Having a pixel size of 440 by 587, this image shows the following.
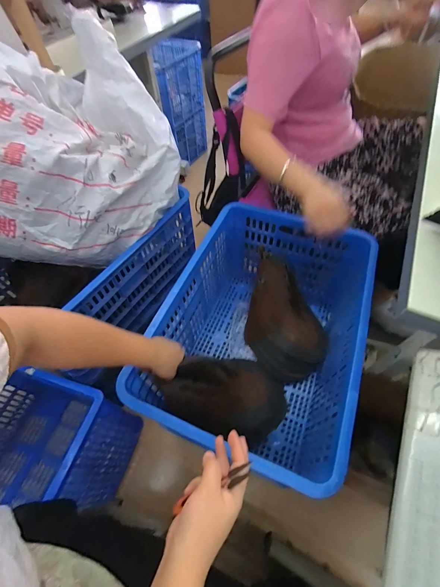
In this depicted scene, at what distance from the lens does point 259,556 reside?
752 mm

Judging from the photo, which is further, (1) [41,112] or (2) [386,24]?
(2) [386,24]

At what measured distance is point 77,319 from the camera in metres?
0.375

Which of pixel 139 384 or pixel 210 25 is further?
pixel 210 25

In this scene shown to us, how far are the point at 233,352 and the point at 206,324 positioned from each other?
125 mm

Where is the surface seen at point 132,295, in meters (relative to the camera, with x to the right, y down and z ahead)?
(-0.258, 0.007, 0.787)

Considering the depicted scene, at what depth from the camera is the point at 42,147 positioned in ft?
1.723

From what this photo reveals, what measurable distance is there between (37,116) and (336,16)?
0.668 m

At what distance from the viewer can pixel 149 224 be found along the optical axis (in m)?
0.680

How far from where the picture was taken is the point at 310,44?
1.785 feet

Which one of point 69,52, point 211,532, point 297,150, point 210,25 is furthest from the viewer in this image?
point 210,25

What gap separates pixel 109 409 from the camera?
778 millimetres

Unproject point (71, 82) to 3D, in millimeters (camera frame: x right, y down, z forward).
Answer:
(-444, -630, 801)

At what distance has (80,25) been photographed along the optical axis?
27.34 inches

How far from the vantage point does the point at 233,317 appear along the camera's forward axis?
874mm

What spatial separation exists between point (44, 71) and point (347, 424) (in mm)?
954

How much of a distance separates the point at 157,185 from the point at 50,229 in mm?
267

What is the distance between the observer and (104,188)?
1.871 feet

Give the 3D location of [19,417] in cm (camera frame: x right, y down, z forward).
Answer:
(-69.4, 42.8, 93.0)

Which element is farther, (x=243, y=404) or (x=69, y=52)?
(x=69, y=52)

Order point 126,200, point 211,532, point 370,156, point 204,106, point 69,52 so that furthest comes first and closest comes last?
point 204,106
point 69,52
point 370,156
point 126,200
point 211,532

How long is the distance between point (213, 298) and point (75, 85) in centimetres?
76.7

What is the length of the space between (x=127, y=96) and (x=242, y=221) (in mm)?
426
